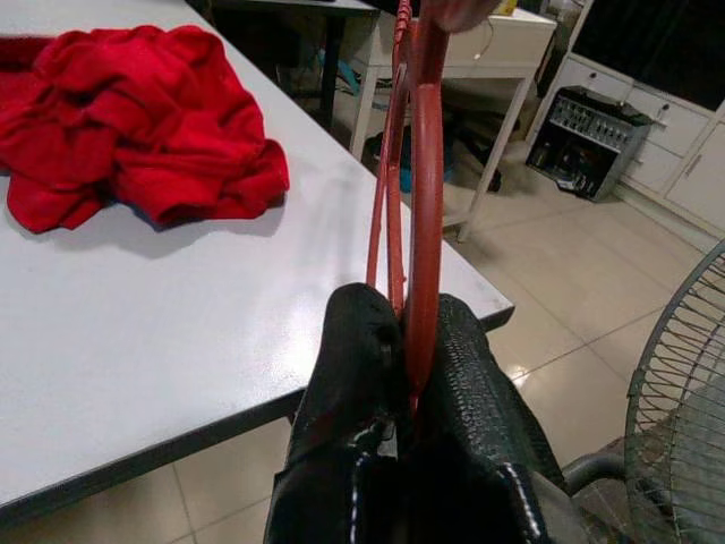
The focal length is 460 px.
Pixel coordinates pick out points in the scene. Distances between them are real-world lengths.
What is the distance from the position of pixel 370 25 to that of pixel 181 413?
0.926m

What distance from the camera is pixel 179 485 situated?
2.736 feet

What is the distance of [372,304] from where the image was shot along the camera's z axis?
0.256 ft

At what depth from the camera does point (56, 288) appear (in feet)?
0.740

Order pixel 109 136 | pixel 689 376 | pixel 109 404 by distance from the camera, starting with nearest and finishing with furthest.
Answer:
pixel 109 404, pixel 109 136, pixel 689 376

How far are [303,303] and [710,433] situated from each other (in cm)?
28.9

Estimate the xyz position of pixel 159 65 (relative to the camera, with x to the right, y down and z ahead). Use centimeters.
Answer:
(-11.8, -11.9, 26.7)

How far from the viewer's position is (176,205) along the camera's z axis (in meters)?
0.260

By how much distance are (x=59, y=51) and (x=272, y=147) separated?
0.135 meters

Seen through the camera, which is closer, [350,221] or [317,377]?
[317,377]

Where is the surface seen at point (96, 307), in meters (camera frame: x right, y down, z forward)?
(-0.128, 0.019, 0.222)

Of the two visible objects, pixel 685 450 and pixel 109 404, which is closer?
pixel 109 404

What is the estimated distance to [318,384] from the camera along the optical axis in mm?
66

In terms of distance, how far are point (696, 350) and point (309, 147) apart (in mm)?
335

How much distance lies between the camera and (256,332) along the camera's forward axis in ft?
0.755

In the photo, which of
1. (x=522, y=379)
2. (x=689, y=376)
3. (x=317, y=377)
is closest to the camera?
(x=317, y=377)

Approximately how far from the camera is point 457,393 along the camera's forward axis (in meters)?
0.062

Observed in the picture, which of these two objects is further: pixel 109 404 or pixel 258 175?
pixel 258 175

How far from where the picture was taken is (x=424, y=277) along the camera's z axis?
6.3 centimetres

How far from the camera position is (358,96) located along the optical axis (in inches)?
40.19

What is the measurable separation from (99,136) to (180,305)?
103mm

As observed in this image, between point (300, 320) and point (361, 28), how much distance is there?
2.879 feet

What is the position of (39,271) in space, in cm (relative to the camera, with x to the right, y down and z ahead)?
(-16.2, 0.1, 23.1)
